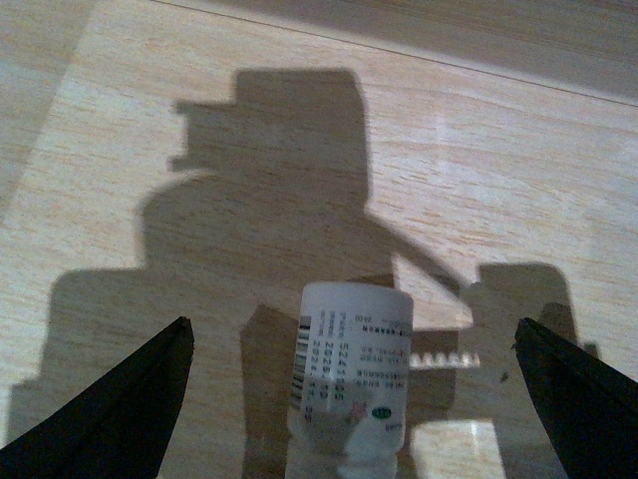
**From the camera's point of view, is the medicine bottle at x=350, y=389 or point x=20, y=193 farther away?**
Point x=20, y=193

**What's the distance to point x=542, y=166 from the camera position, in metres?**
Approx. 0.140 metres

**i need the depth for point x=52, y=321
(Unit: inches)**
Approx. 4.6 inches

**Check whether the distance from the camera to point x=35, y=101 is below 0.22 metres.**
Yes

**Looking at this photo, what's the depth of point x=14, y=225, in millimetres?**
Approx. 124 millimetres

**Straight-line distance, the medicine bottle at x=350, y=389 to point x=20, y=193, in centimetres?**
Approx. 12.1 centimetres

